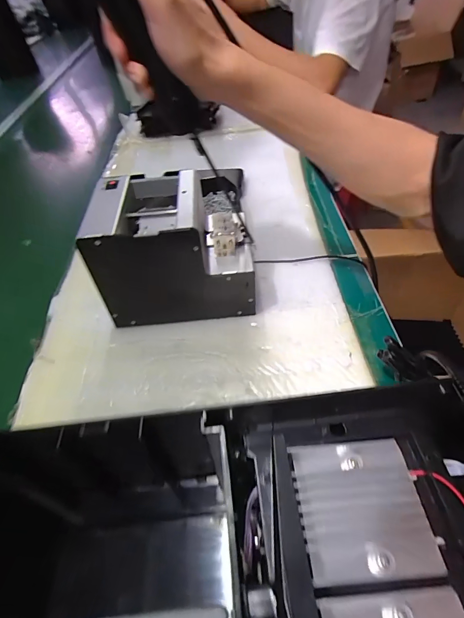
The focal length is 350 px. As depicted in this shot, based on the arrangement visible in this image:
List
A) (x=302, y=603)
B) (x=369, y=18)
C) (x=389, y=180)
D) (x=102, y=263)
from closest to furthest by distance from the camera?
1. (x=302, y=603)
2. (x=389, y=180)
3. (x=102, y=263)
4. (x=369, y=18)

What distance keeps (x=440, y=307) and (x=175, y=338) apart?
1.01 metres

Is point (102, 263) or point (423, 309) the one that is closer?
point (102, 263)

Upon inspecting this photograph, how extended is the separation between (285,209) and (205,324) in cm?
27.6

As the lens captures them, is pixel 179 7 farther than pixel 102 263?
No

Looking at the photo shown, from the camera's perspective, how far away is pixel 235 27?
83.7 cm

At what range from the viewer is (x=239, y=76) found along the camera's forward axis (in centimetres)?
27.6

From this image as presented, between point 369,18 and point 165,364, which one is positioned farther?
point 369,18

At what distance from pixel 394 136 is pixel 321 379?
24.5 cm

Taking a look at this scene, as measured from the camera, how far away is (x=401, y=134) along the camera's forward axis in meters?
0.31

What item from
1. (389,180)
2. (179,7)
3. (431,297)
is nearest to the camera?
(179,7)

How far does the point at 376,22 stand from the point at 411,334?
880 millimetres

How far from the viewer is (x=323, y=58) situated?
0.81 m

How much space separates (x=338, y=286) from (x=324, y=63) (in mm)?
656

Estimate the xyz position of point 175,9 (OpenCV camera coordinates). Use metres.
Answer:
(-0.039, -0.209, 0.243)

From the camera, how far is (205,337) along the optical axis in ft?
1.41

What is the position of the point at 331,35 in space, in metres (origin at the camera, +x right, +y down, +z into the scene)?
(0.225, -0.622, 0.792)

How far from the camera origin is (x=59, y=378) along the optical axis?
0.40 metres

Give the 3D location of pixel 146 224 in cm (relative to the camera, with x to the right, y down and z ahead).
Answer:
(-9.8, -9.7, 40.1)

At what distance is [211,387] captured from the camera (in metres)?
0.38

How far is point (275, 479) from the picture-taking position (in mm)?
198

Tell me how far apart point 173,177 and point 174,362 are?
0.738 feet

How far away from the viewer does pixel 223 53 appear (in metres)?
0.27
